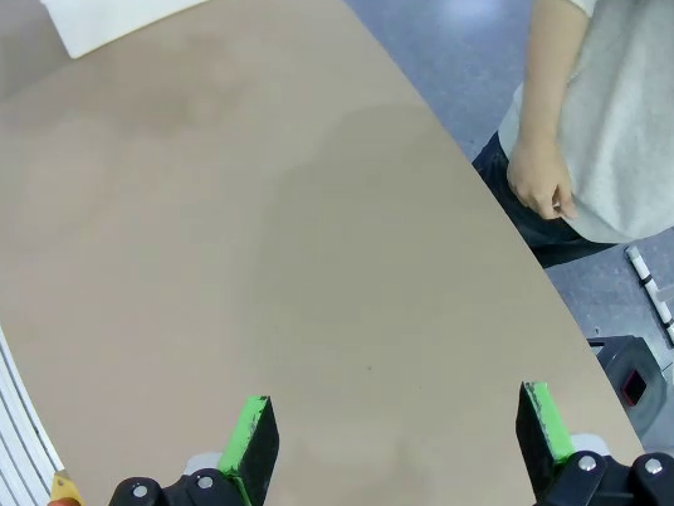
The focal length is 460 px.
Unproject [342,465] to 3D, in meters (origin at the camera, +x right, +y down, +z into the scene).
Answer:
(0.005, 0.202, 0.408)

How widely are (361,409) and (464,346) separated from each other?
125 mm

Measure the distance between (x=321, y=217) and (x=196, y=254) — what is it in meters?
0.136

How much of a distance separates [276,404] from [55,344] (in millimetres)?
242

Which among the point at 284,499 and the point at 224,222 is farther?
the point at 224,222

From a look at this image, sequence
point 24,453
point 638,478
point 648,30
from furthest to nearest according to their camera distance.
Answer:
point 24,453
point 648,30
point 638,478

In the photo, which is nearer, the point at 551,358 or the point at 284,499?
the point at 284,499

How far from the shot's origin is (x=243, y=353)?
1.421ft

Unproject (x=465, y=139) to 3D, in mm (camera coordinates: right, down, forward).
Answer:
(484, -430, 1650)

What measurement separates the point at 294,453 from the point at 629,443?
39.3 cm

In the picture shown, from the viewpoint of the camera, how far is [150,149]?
49.2 centimetres

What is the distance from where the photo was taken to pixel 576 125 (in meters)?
0.521

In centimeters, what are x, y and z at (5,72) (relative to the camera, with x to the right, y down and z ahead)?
(-48.8, -26.6, 51.2)

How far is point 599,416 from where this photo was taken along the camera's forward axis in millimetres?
446

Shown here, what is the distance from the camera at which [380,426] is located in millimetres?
424

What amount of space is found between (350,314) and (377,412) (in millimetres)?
101

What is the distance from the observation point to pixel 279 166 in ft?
1.632

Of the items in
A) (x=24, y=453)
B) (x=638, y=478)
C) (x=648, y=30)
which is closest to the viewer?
(x=638, y=478)

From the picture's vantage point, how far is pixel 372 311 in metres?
0.458

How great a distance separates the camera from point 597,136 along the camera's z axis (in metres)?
0.493

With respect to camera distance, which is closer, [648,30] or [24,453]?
[648,30]

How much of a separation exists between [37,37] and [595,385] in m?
0.896

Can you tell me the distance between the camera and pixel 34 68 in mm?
517
